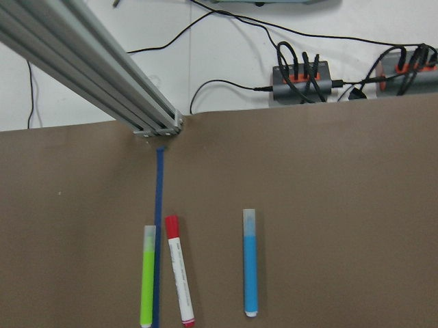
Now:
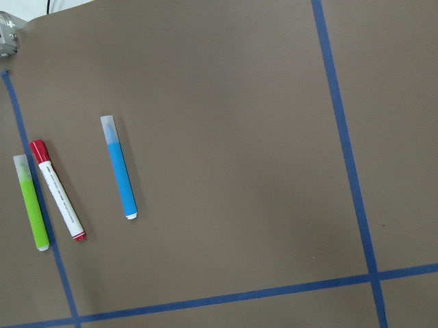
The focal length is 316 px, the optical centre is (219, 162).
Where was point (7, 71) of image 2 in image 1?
[165, 148]
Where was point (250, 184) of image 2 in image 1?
[384, 312]
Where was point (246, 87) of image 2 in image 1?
[392, 215]
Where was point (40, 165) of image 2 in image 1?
[170, 240]
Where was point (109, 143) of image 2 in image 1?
[246, 235]
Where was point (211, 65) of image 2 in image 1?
[360, 188]
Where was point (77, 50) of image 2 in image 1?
[234, 146]
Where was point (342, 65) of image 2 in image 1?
out of view
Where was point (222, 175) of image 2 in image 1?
[354, 295]
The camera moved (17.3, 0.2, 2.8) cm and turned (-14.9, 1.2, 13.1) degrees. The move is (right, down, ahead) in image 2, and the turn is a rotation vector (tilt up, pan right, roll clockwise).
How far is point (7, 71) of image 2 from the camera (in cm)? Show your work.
In image 1: (165, 148)
Lens distortion: small
Without the rotation = (165, 148) rotated by (14.9, -1.2, -13.1) degrees = (144, 78)
Disparity in x = 144 - 7 = 137 px
Pixels from centre = 144 - 219 = -75 px
Depth = (focal length · move right - pixels from centre · move ahead) / disparity = (316 · 17.3 - (-75) · 2.8) / 137 = (5466.8 - (-210)) / 137 = 5676.8 / 137 = 41.4 cm
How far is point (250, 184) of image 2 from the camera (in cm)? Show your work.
In image 1: (384, 312)
Lens distortion: small
Without the rotation = (384, 312) rotated by (14.9, -1.2, -13.1) degrees = (383, 184)
Disparity in x = 383 - 250 = 133 px
Pixels from centre = 383 - 219 = 164 px
Depth = (focal length · move right - pixels from centre · move ahead) / disparity = (316 · 17.3 - 164 · 2.8) / 133 = (5466.8 - 459.2) / 133 = 5007.6 / 133 = 37.7 cm
